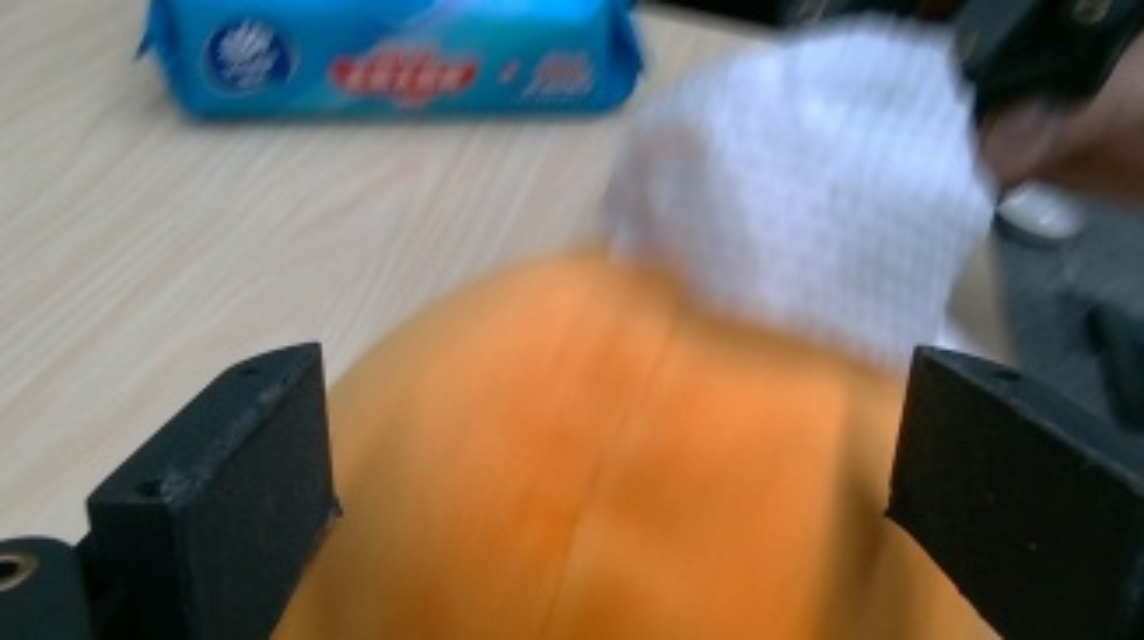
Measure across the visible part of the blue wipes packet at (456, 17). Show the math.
Real size ≈ 19.5 cm
Opposite edges: (148, 17), (627, 17)
Size in pixels = 627 - 148 = 479 px
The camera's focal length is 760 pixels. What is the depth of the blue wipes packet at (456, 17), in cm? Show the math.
Distance from the camera = focal length * real size / size in pixels = 760 * 19.5 / 479 = 30.9 cm
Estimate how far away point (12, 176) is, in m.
0.29
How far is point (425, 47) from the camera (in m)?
0.31
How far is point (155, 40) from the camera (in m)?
0.30
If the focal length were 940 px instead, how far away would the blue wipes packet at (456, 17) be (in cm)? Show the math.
Distance from the camera = focal length * real size / size in pixels = 940 * 19.5 / 479 = 38.3 cm
